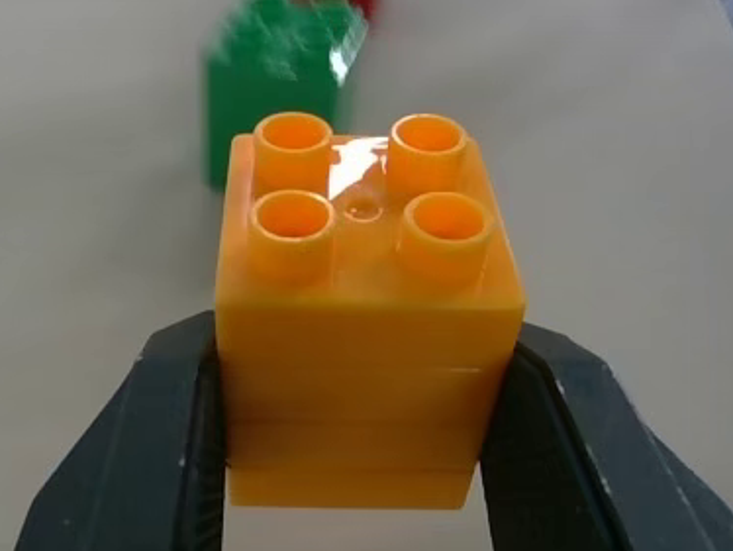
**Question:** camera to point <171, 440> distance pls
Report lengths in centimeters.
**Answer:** 6.7 cm or so.

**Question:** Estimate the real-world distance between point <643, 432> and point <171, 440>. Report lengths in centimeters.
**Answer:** That's roughly 4.3 cm.

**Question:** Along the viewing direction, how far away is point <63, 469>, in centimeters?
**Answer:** I'd say 6.4 cm.

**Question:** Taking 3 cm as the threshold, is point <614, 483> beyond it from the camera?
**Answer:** yes

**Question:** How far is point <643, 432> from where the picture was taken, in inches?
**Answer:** Roughly 2.8 in.

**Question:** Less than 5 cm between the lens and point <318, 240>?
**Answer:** no

